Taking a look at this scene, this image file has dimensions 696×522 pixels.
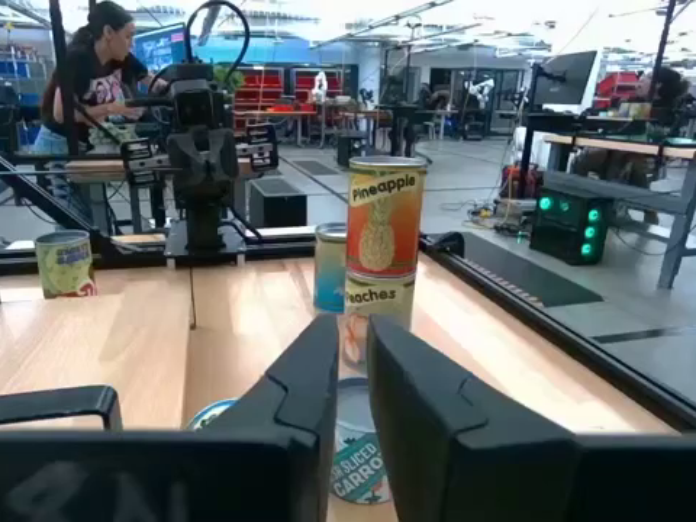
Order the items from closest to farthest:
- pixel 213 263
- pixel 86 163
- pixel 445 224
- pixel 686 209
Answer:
pixel 213 263
pixel 86 163
pixel 686 209
pixel 445 224

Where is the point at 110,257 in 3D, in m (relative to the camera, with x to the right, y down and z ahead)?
(-0.373, -0.006, 0.705)

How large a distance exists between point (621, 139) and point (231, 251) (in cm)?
267.6

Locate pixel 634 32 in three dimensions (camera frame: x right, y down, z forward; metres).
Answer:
(2.125, -1.706, 3.639)

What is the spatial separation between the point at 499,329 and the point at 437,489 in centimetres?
51.9

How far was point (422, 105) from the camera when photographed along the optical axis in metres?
4.89

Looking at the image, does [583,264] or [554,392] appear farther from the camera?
[583,264]

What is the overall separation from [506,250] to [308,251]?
9.623 ft

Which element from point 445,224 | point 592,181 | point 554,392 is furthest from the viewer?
point 445,224

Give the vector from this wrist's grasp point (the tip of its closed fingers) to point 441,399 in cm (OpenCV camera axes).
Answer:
(1.1, 0.1, -4.3)

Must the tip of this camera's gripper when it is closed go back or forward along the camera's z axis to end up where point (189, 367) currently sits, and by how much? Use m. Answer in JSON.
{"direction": "forward", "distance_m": 0.340}

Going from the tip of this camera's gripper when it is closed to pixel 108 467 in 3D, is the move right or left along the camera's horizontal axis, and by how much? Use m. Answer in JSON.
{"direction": "left", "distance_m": 0.019}

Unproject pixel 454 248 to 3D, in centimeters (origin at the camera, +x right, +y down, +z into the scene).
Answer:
(17.6, -2.1, 80.4)

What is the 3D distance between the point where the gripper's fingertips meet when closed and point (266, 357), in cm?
38.3

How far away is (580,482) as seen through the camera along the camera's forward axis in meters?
0.04

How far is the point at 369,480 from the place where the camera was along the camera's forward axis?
0.29m

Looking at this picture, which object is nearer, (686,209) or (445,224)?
(686,209)

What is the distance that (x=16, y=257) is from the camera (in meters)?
0.69

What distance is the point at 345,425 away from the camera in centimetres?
28.7

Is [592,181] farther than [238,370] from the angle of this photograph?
Yes

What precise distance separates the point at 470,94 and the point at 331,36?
5.018 ft

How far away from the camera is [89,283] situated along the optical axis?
593mm

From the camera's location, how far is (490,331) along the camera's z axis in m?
0.55

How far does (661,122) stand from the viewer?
289.4cm

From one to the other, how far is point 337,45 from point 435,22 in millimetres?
987

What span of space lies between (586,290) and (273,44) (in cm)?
360.5

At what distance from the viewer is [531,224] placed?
359.9cm
